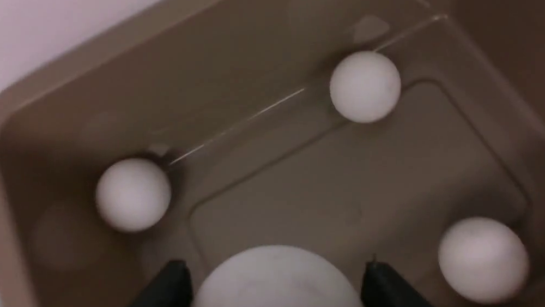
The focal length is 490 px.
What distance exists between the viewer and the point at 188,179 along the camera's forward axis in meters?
0.293

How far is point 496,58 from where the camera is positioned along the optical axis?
304mm

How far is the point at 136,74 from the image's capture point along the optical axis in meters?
0.237

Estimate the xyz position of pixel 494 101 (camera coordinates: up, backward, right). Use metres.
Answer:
(0.031, -0.298, 0.132)

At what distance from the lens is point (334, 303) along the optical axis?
96 mm

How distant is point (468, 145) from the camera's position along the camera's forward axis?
11.34 inches

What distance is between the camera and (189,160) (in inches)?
11.69

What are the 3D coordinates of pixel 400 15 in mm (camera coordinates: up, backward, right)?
(85, -312, 79)

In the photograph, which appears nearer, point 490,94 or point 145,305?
point 145,305

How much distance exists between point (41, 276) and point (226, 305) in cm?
14.0

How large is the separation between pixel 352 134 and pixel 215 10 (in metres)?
0.113

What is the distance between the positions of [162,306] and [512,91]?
27.2 cm

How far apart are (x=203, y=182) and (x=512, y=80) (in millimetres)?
194

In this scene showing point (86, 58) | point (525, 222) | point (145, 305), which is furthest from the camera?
point (525, 222)

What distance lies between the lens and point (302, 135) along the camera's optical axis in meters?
0.298

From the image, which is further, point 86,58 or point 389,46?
point 389,46

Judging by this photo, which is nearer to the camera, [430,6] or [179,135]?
[179,135]

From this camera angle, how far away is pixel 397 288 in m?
0.098

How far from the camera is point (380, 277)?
0.336ft

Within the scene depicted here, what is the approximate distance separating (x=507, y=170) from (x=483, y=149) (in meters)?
0.017

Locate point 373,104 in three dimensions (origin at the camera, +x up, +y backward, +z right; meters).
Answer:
(0.027, -0.278, 0.056)

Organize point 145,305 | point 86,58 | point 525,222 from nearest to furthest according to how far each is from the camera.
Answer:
point 145,305, point 86,58, point 525,222
